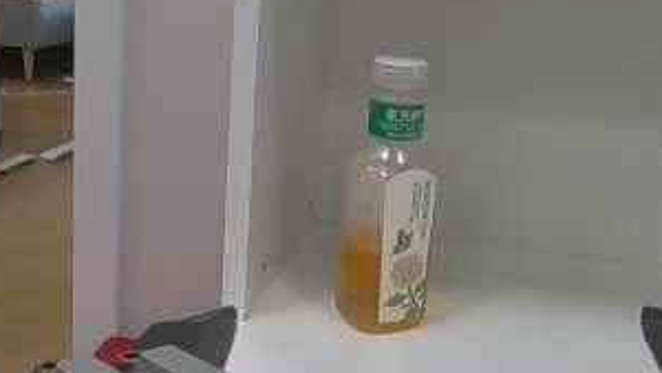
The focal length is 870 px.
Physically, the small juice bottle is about 20.6 cm in length.
